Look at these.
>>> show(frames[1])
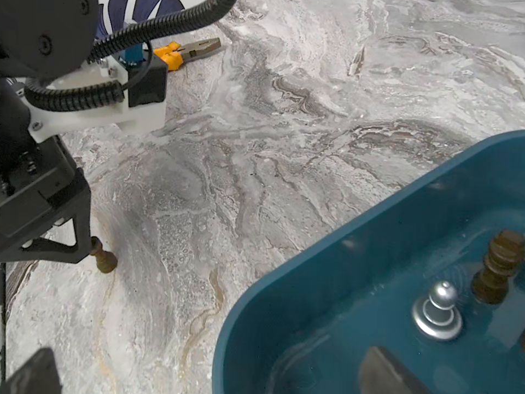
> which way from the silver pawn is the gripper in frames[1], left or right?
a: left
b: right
a: left
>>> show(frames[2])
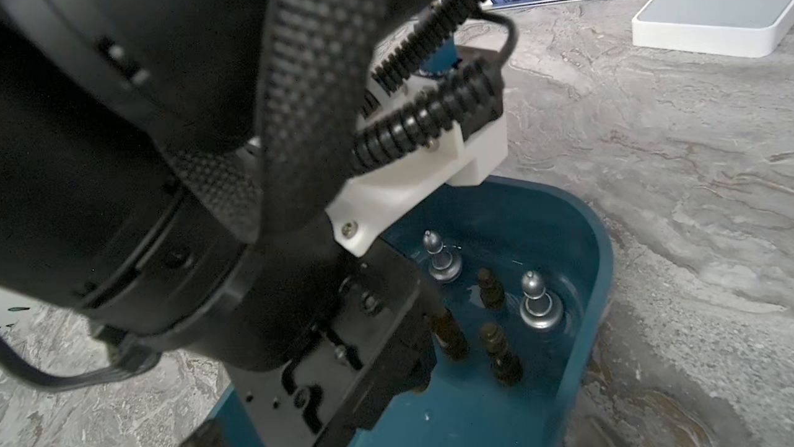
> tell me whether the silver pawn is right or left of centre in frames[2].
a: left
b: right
b: right
